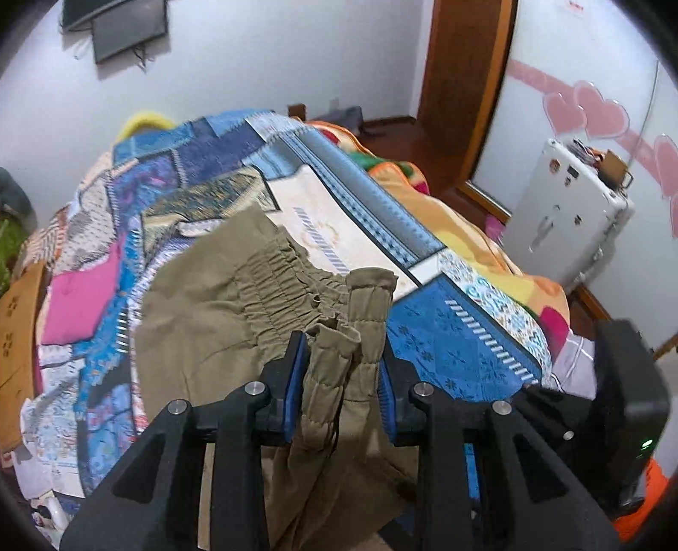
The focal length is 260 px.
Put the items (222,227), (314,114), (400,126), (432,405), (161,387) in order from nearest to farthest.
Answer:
(432,405) → (161,387) → (222,227) → (314,114) → (400,126)

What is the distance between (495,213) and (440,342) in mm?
1264

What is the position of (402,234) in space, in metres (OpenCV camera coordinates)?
(0.092, -0.060, 0.371)

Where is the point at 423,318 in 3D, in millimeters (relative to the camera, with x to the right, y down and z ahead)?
(94, 47, 279)

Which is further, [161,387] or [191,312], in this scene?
[191,312]

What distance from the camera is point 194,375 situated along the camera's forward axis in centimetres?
17.7

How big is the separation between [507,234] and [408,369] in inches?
42.99

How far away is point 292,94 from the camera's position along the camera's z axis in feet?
4.499

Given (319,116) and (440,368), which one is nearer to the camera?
(440,368)

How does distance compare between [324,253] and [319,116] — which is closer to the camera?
[324,253]

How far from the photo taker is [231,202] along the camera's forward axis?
1.239 feet

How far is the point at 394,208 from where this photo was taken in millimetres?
403

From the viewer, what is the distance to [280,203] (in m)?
0.406

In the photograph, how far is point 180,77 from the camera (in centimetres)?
88.2

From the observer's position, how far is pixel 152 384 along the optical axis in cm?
16.7

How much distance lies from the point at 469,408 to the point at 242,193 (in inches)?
16.87

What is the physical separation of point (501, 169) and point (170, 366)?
4.757 ft

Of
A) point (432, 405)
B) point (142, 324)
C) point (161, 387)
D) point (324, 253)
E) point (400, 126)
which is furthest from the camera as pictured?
point (400, 126)

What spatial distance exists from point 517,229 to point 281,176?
914 millimetres

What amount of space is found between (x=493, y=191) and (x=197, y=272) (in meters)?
1.418

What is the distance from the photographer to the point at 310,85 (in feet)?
4.563

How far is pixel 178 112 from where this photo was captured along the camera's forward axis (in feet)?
3.350

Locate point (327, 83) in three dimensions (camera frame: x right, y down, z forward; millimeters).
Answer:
(-83, -1309, 1441)
